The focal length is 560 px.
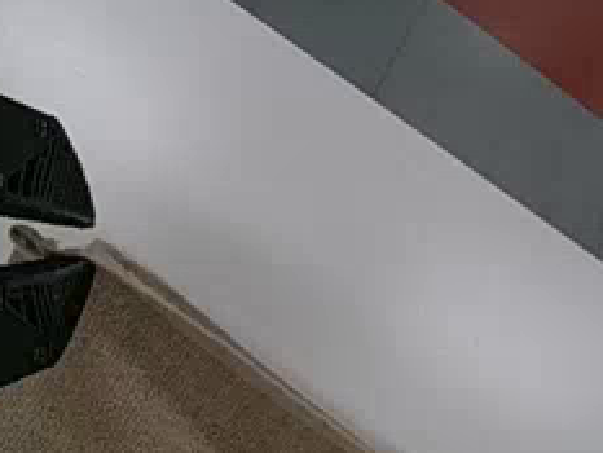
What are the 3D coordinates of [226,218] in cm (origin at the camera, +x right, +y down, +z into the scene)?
(-3.8, -0.4, 28.6)

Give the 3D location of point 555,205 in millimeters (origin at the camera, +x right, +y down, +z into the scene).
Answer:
(776, -62, 1742)

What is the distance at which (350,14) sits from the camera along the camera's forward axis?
5.626 feet

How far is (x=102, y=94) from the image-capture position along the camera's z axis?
0.938ft

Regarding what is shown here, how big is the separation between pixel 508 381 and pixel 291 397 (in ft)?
0.451

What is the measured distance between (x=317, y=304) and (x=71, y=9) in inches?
8.10

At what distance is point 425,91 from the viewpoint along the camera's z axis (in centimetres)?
170.6

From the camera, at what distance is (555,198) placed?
5.766 feet

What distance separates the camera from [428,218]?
343 millimetres

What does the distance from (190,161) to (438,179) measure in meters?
0.161

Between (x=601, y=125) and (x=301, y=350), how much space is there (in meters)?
2.121

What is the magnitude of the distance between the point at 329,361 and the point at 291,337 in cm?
2.3

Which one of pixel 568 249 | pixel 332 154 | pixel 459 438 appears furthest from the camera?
pixel 568 249

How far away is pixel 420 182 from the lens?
1.157 ft

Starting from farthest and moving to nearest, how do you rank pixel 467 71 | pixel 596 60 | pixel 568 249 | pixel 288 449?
pixel 596 60 → pixel 467 71 → pixel 568 249 → pixel 288 449

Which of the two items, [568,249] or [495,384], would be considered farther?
[568,249]

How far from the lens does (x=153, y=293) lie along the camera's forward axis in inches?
9.79

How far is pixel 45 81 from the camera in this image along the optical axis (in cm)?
27.6

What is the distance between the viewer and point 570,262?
380 millimetres

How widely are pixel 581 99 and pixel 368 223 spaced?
2.056 metres

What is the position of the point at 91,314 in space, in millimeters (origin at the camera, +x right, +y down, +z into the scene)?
(-90, 38, 238)

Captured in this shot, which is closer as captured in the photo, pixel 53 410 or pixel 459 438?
pixel 53 410
